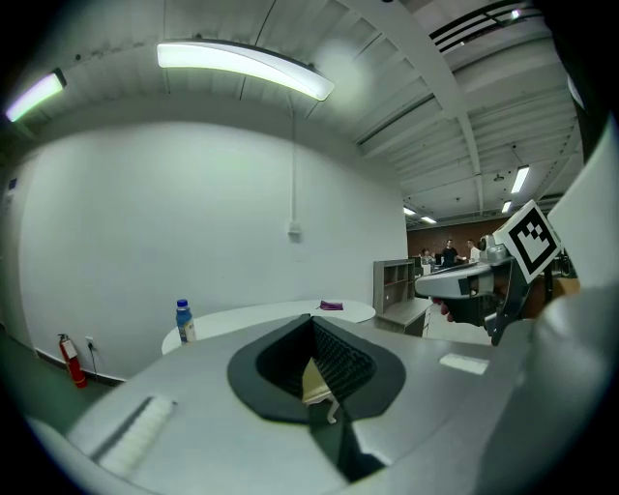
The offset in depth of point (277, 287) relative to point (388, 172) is -120.4 centimeters.
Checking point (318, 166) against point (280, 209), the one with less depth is point (280, 209).
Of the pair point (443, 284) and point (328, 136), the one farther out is point (328, 136).
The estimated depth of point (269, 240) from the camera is 112.4 centimeters.
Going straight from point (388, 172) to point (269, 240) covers 249.4 centimeters.
